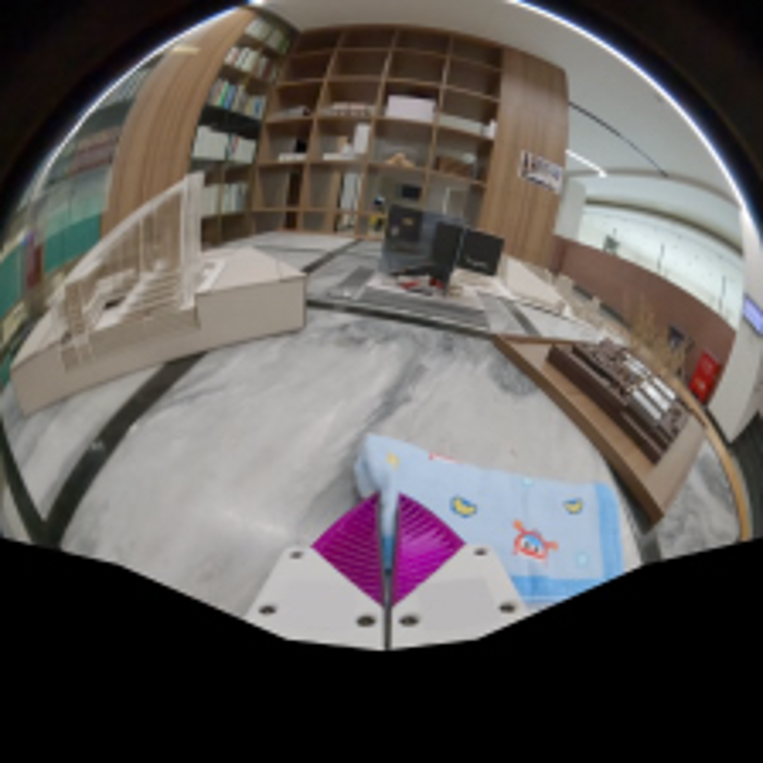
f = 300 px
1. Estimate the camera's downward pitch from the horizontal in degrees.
Roughly 33°
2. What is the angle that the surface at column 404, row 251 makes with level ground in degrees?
Roughly 89°
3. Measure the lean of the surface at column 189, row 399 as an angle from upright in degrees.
Roughly 90°
